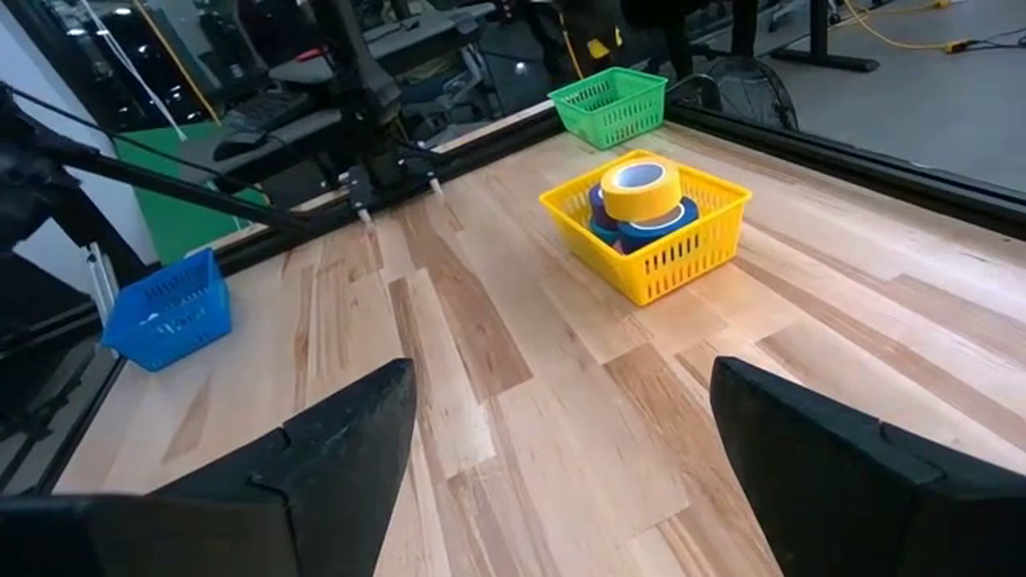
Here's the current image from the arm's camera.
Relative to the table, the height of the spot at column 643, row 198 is 7.0 centimetres.
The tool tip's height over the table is 17.8 centimetres.
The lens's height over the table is 25.5 centimetres.
